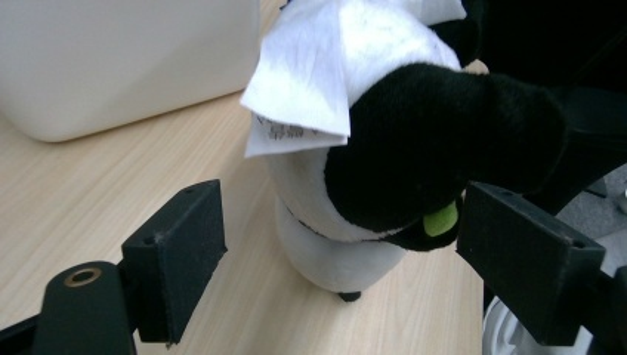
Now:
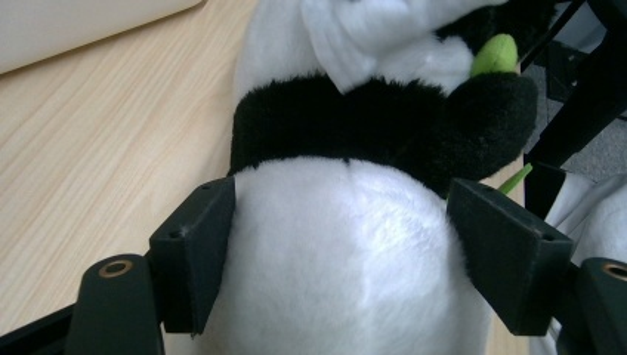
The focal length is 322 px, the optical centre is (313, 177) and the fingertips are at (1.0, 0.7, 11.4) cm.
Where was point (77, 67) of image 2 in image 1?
[151, 131]
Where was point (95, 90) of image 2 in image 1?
[163, 149]
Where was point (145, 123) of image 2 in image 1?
[200, 176]
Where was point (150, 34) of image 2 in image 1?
[205, 109]
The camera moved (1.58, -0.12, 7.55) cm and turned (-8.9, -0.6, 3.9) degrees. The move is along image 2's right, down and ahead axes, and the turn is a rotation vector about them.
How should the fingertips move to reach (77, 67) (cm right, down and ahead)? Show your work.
Same point in image 1: (151, 131)
Lens distortion: small
Corrected for the turn = (151, 131) rotated by (8.9, 0.6, -3.9) degrees = (145, 90)
Shift in x = 145 - 77 = 68 px
Pixels from centre = 145 - 313 = -168 px
Depth = (focal length * move right - pixels from centre * move ahead) / shift = (322 * 1.58 - (-168) * 7.55) / 68 = (508.76 - (-1268.4)) / 68 = 1777.16 / 68 = 26.1 cm
Right of the camera ~ -19.3 cm
Down from the camera ~ -9.1 cm
From the fingertips = (right, down, depth) - fingertips = (-19.3, -9.1, 26.1) - (1.0, 0.7, 11.4) = (-20.3, -9.8, 14.7) cm
If I closed now, would that point be between the fingertips? no
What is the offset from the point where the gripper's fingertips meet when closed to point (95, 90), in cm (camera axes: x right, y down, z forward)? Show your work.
Same point in image 1: (163, 149)
Lens distortion: small
Corrected for the turn = (163, 149) rotated by (8.9, 0.6, -3.9) degrees = (160, 108)
Shift in x = 160 - 95 = 65 px
Pixels from centre = 160 - 313 = -153 px
Depth = (focal length * move right - pixels from centre * move ahead) / shift = (322 * 1.58 - (-153) * 7.55) / 65 = (508.76 - (-1155.15)) / 65 = 1663.91 / 65 = 25.6 cm
Right of the camera ~ -17.5 cm
Down from the camera ~ -7.0 cm
From the fingertips = (right, down, depth) - fingertips = (-17.5, -7.0, 25.6) - (1.0, 0.7, 11.4) = (-18.5, -7.7, 14.2) cm
If I closed now, would that point be between the fingertips? no
